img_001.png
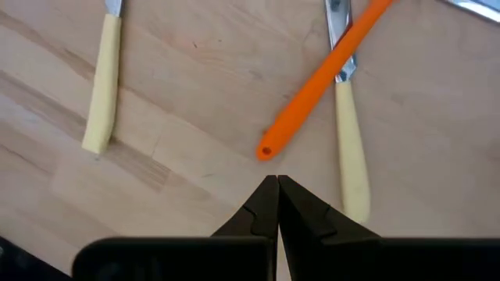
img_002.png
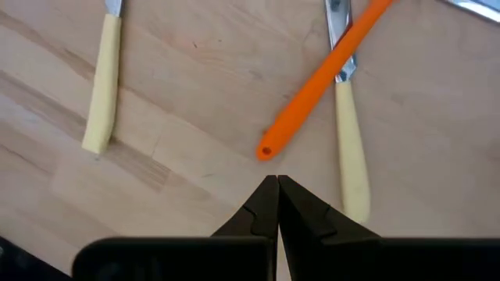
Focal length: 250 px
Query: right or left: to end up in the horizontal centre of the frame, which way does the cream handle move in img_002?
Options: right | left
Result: right
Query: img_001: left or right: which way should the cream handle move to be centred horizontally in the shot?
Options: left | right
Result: right
